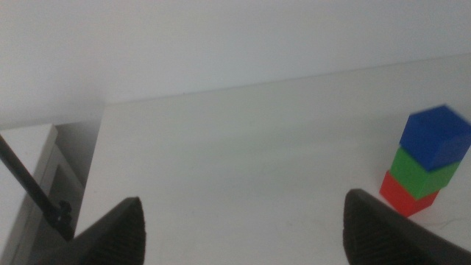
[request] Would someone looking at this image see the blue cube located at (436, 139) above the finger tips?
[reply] yes
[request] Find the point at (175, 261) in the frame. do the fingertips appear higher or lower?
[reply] higher
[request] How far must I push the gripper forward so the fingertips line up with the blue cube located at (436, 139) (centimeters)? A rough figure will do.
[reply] roughly 23 centimeters
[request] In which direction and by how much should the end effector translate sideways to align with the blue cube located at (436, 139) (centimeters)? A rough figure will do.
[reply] right 21 centimeters
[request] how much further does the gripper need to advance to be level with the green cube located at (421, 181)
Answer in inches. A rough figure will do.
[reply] roughly 10 inches
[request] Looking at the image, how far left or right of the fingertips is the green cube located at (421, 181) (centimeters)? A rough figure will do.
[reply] right 22 centimeters
